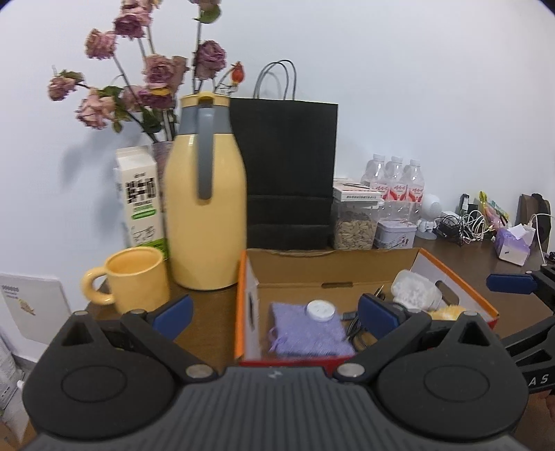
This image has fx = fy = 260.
From the camera's point of view, is point (371, 280) more than 0.6 meters away? Yes or no?
Answer:
no
From where this photo was taken, how far away is point (83, 272), in metres?
Answer:
0.627 meters
I want to know how far point (83, 272) is from point (371, 280). I need it in metres.
Answer:
0.788 meters
Estimate the camera's range to point (494, 260). I need it in metres.
Answer:
0.544 meters
Depth to point (325, 359), please. I need it in metres.
Answer:
0.203 meters
What is the depth value of point (216, 223), in metres?
Answer:
0.382 meters
